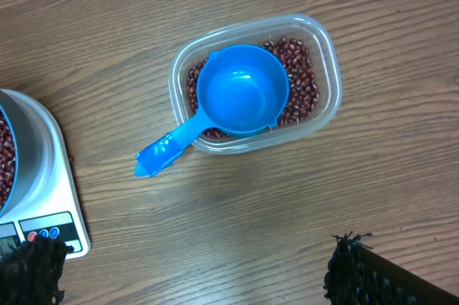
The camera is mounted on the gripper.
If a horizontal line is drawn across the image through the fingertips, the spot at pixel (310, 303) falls below it.
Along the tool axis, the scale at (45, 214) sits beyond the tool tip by 8 inches.
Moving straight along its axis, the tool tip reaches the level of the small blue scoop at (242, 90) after 9 inches.
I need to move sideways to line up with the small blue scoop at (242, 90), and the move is 2 inches right.
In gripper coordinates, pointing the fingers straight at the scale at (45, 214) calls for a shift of 7 inches left and 5 inches down.
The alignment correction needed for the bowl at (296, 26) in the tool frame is 4 inches right and 3 inches up.
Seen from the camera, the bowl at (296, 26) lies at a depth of 10 inches.
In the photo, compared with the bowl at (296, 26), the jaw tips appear lower.
